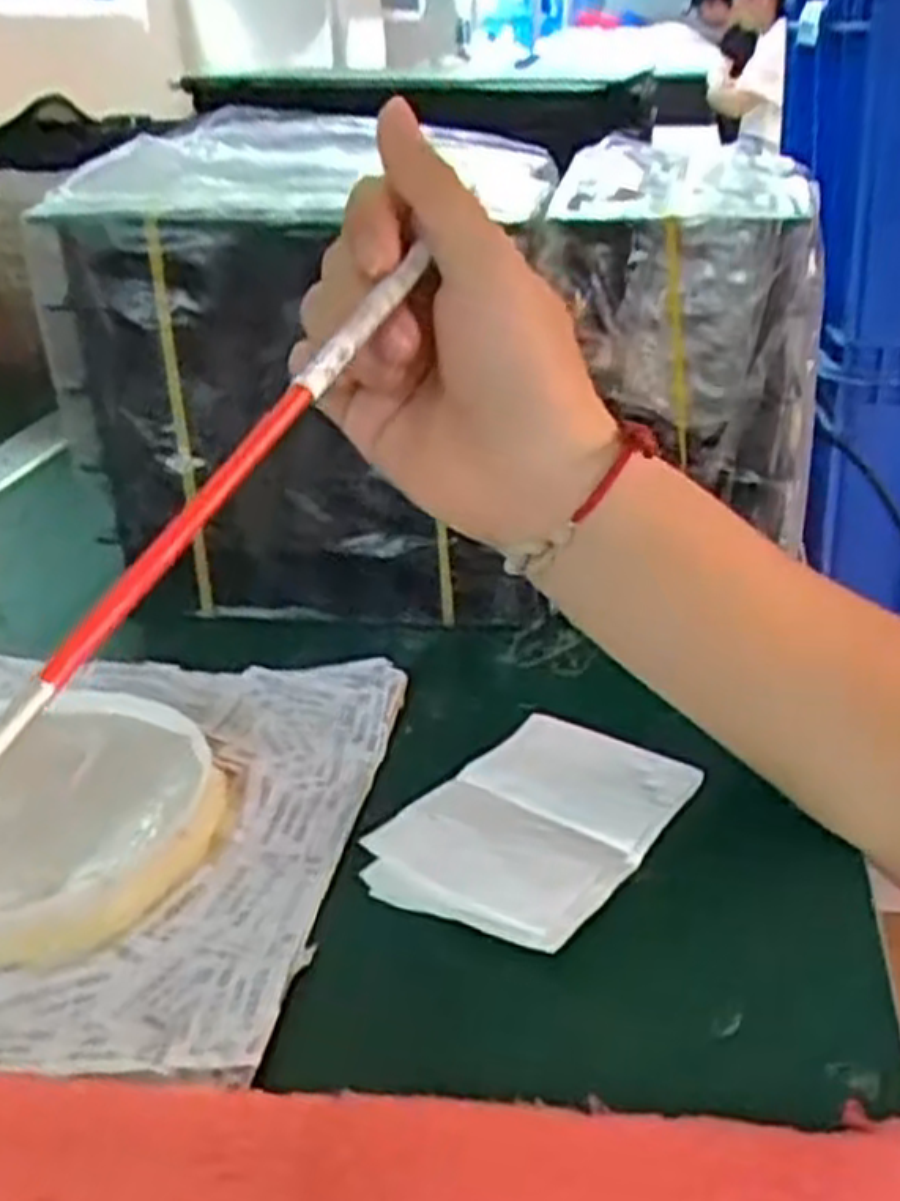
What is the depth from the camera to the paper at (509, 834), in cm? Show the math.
Edges: (362, 879), (702, 773)
Real size across the line of sight: about 11.6 cm
Size in pixels = sqrt((702 - 362)^2 + (879 - 773)^2) = 356 px
Focal length: about 1130 px
Depth = focal length * real size / size in pixels = 1130 * 11.6 / 356 = 36.8 cm
